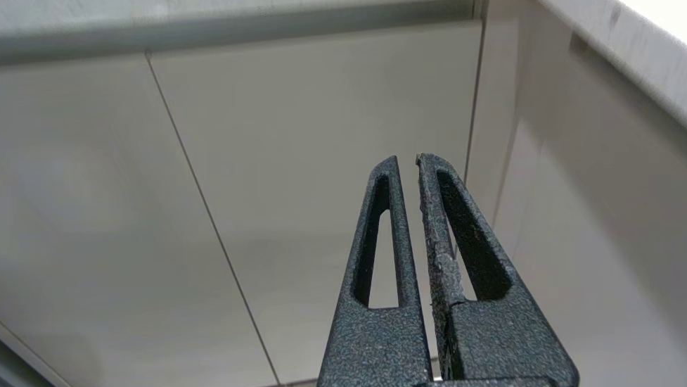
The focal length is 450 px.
- I'd like to know which is nearer the camera: the spot at (x=58, y=311) or the spot at (x=319, y=203).
- the spot at (x=319, y=203)
- I'd like to know which is nearer the camera: the spot at (x=314, y=230) or the spot at (x=115, y=129).
- the spot at (x=115, y=129)
- I'd like to know which is nearer the camera: the spot at (x=648, y=207) or the spot at (x=473, y=97).
- the spot at (x=648, y=207)
- How far does the spot at (x=100, y=147) lie from the point of view of this shot? Give it in m.
- 0.477m
